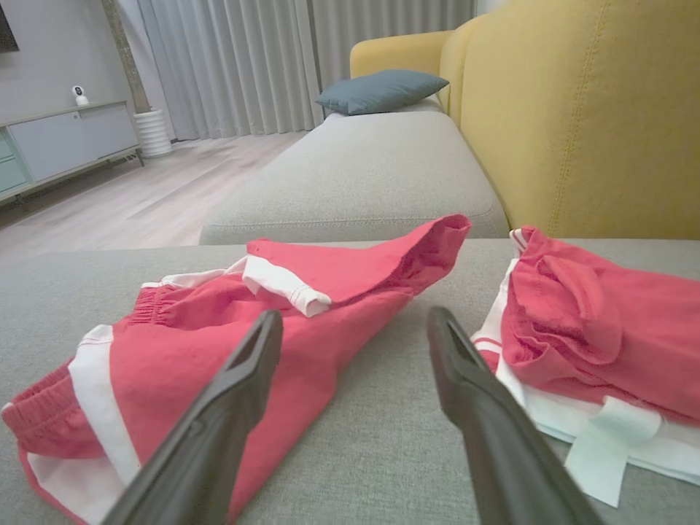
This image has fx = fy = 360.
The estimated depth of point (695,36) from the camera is 0.375 m.
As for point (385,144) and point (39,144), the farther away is point (39,144).
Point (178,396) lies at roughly 0.171 m from the camera.
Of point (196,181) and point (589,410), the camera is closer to point (589,410).
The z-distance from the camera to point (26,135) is 2.041 m.
